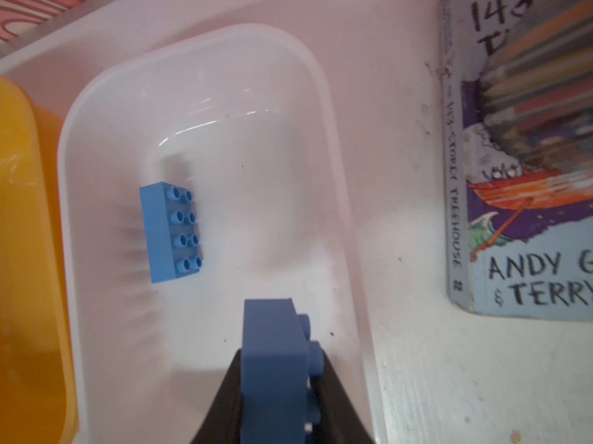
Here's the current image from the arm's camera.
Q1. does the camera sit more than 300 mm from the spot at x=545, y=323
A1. no

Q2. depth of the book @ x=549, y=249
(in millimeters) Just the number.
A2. 148

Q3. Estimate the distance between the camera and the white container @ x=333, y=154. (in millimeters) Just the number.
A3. 119

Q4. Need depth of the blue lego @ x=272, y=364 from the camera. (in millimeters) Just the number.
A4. 72

